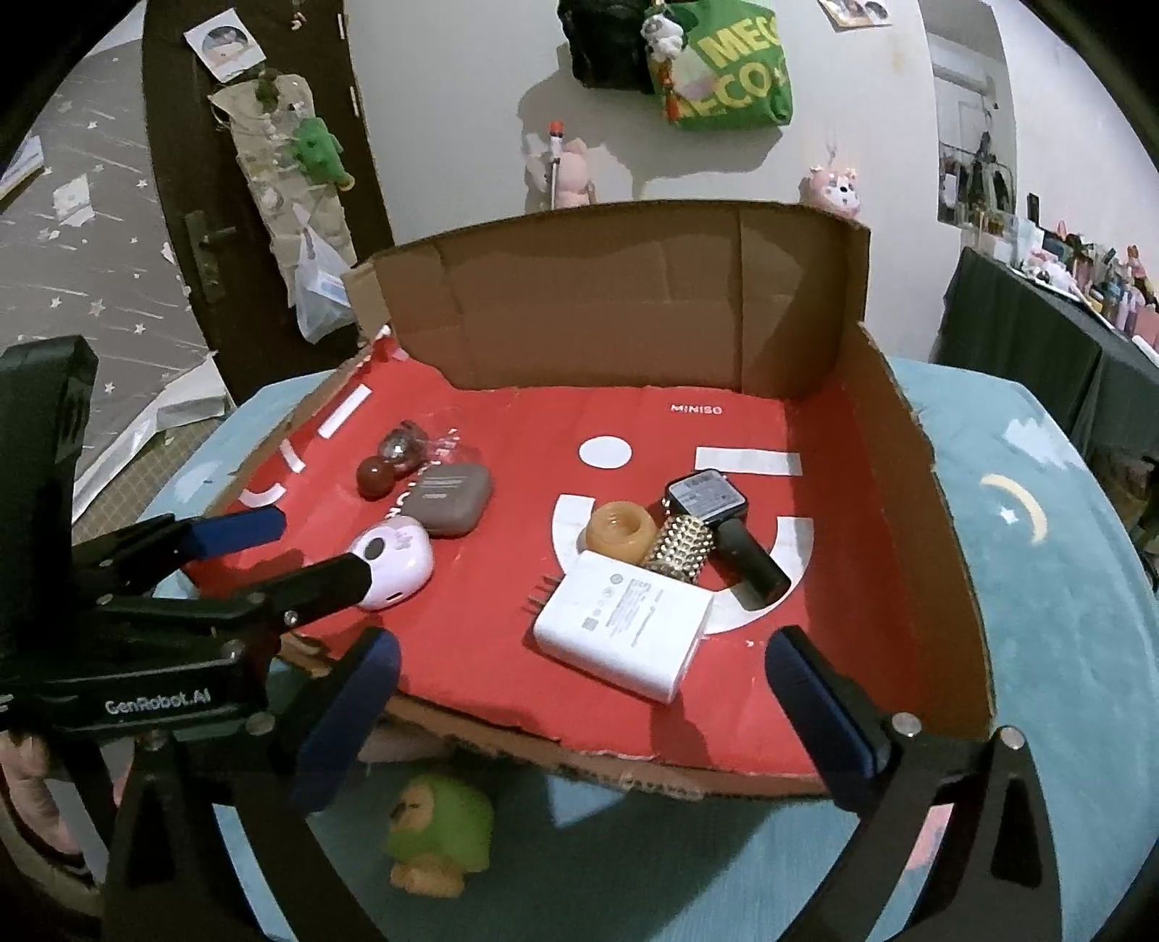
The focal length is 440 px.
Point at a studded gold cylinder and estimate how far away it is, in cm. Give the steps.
Position in the image: (681, 548)
Endpoints: (657, 536), (705, 561)
Apparent size = √((705 - 657)² + (561 - 536)²) = 54 px
True size ≈ 2.3 cm
Depth = focal length × true size / apparent size = 440 × 2.3 / 54 = 18.7 cm
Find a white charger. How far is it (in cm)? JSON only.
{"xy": [621, 622], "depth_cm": 15.9}
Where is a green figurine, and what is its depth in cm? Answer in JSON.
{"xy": [440, 819], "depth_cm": 10.8}
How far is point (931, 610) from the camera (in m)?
0.11
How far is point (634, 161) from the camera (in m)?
0.94
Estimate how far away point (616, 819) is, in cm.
12.9
